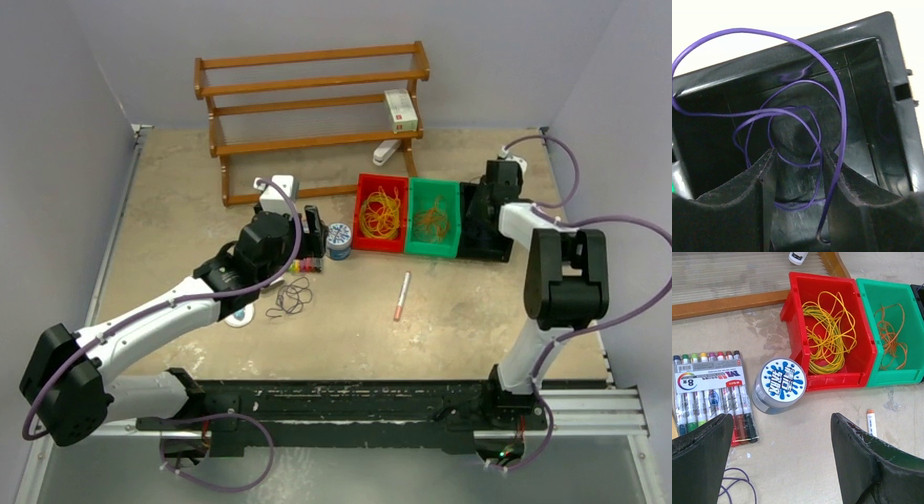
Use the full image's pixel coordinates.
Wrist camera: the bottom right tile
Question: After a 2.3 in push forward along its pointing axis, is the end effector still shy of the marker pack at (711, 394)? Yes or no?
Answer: Yes.

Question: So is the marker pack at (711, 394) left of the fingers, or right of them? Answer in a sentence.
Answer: Aligning the TCP with the marker pack at (711, 394) requires a shift to the left.

